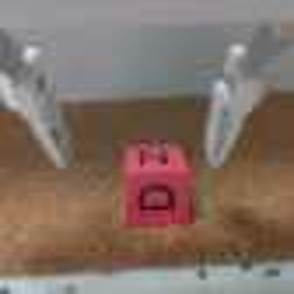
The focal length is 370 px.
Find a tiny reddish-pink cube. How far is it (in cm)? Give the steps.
Pixel: (155, 176)
Endpoints: (157, 148), (157, 225)
Apparent span = 225 - 148 = 77 px
Real span ~ 4.2 cm
Distance = focal length * real span / apparent span = 370 * 4.2 / 77 = 20.2 cm
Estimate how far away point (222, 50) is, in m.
0.423
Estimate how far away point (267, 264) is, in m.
0.175
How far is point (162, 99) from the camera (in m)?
0.417
